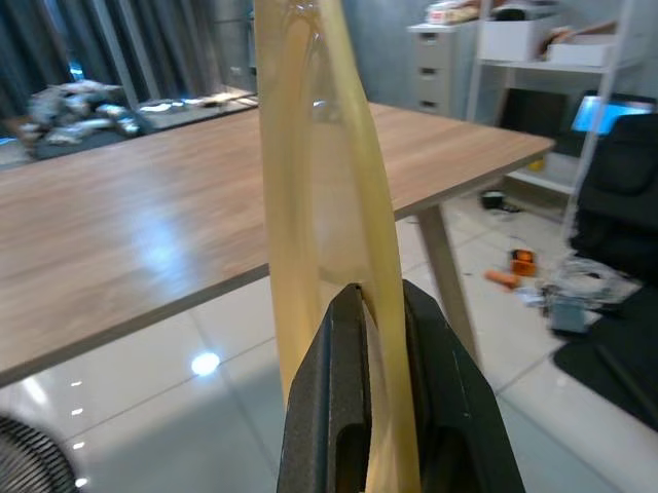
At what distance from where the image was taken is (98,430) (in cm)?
102.9

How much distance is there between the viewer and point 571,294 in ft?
4.065

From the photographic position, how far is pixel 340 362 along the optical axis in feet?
0.238

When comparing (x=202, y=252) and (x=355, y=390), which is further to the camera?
(x=202, y=252)

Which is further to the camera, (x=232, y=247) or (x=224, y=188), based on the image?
(x=224, y=188)

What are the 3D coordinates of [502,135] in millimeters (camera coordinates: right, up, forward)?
(249, 150, 598)

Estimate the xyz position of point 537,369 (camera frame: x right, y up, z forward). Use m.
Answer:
(0.525, -0.328, 1.045)

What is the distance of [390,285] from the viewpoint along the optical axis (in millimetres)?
76

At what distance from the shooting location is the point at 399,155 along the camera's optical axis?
0.577 m

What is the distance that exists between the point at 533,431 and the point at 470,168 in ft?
2.299

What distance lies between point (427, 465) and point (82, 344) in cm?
32.7

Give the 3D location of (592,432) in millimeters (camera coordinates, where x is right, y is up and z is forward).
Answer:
(564, -415, 886)

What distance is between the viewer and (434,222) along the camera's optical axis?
65.0 cm

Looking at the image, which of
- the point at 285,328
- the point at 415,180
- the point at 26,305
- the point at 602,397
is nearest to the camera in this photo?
the point at 285,328

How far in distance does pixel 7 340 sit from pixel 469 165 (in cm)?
49.3

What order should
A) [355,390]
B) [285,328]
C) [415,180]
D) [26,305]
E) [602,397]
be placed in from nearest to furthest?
[355,390]
[285,328]
[26,305]
[415,180]
[602,397]

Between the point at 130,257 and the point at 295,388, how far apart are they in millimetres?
394

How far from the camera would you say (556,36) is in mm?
1432

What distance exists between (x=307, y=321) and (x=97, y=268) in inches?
12.36

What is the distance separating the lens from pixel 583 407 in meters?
0.939

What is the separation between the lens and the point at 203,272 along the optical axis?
0.375 m

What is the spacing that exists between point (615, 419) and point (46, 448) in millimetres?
1057
